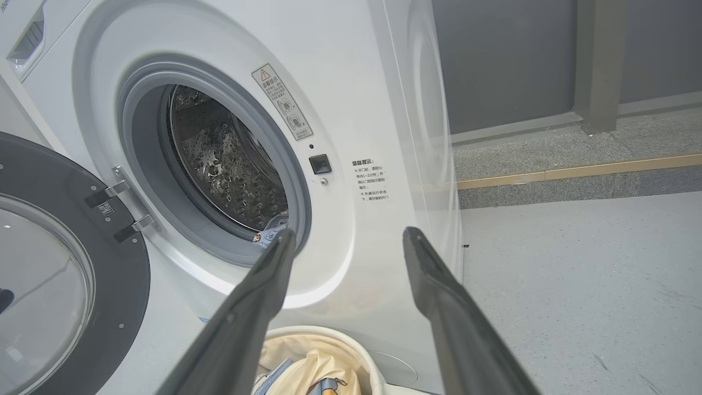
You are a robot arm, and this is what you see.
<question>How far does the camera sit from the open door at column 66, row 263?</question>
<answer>approx. 0.40 m</answer>
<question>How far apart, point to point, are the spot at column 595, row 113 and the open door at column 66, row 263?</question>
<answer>approx. 1.42 m</answer>
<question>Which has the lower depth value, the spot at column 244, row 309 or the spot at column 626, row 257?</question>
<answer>the spot at column 244, row 309</answer>
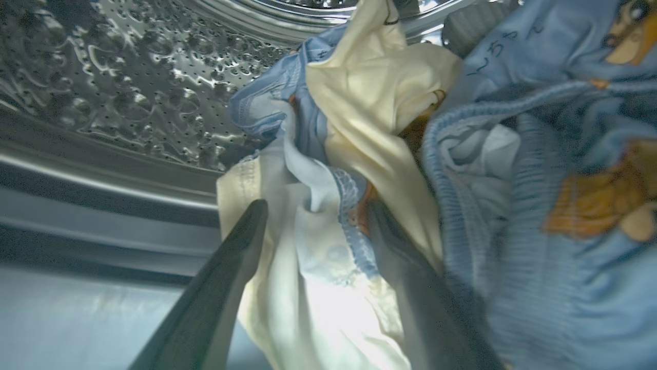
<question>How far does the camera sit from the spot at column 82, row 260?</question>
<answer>approx. 0.10 m</answer>
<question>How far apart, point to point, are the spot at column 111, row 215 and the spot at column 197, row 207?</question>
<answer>approx. 0.04 m</answer>
